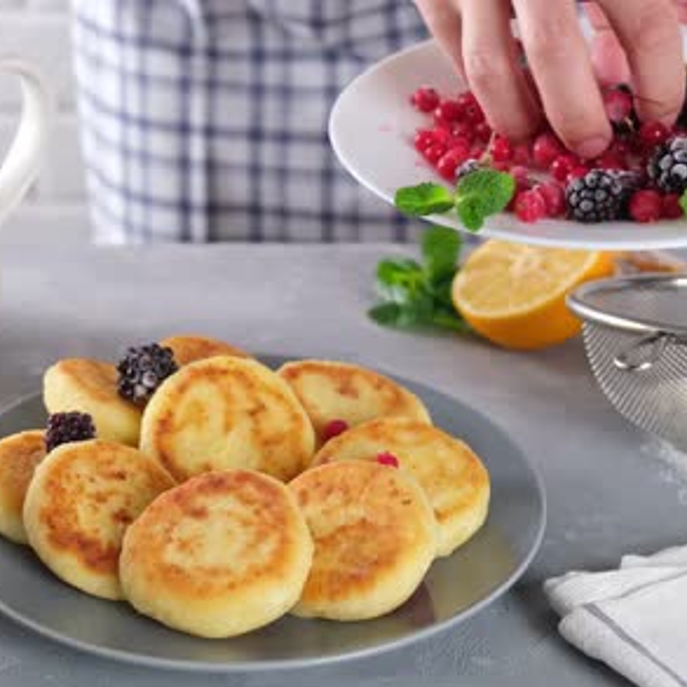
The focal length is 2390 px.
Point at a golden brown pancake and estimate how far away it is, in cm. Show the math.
Position in the image: (219, 554)
Edges: (123, 582), (305, 528)
Span in the image = sqrt((305 - 123)**2 + (582 - 528)**2) = 190 px
Real span ~ 6.8 cm
Distance = focal length * real span / span in the image = 2390 * 6.8 / 190 = 85.5 cm
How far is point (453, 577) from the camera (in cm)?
88.9
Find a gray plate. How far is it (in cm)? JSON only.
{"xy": [282, 636], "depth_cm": 85.4}
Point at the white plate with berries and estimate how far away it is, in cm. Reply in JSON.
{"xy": [645, 169], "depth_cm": 102.0}
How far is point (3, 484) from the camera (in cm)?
91.6
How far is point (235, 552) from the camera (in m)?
0.85
